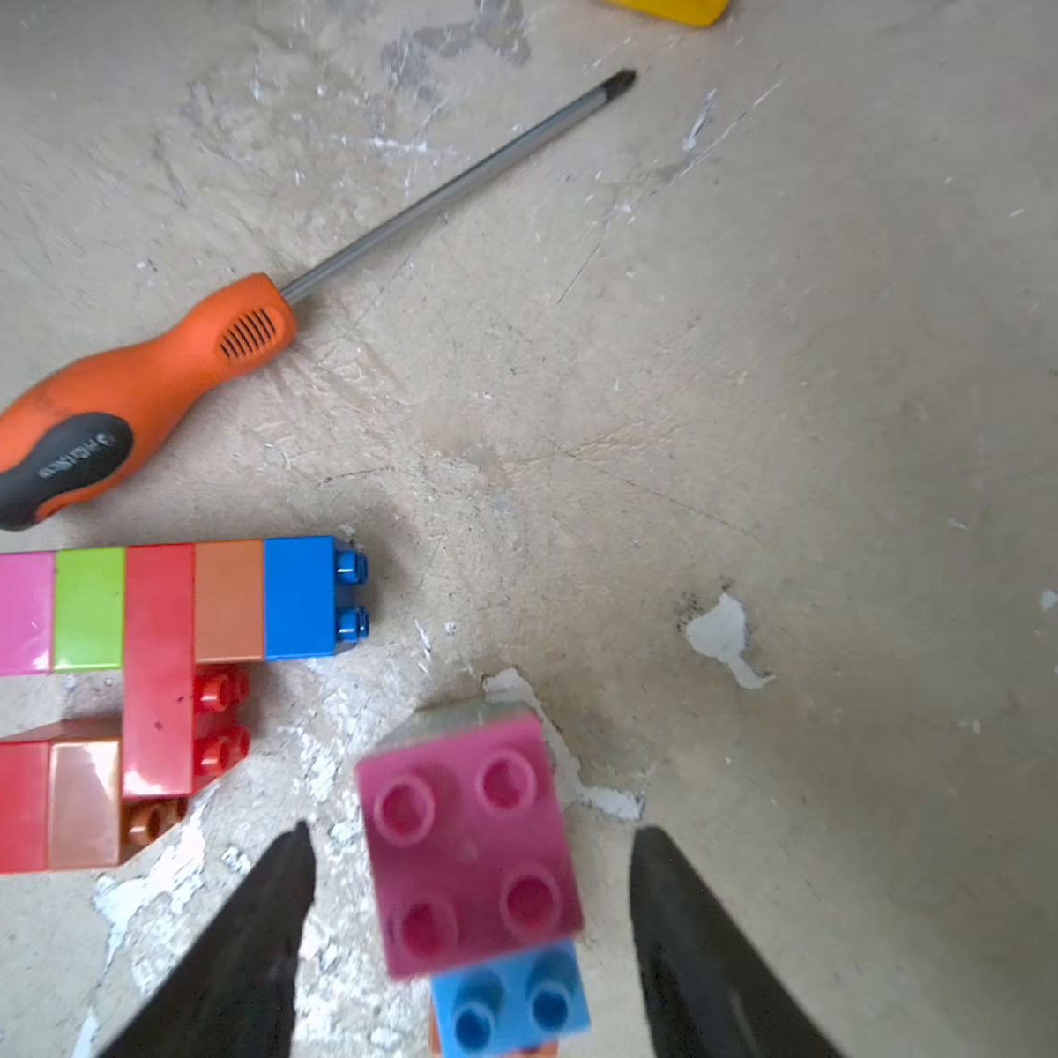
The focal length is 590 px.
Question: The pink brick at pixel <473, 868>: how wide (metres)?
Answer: 0.030 metres.

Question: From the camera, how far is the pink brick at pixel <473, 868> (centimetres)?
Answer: 9.0 centimetres.

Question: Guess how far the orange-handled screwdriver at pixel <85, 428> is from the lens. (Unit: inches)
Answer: 6.7 inches.

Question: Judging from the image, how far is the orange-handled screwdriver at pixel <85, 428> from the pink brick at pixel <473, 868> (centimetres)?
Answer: 15.5 centimetres.

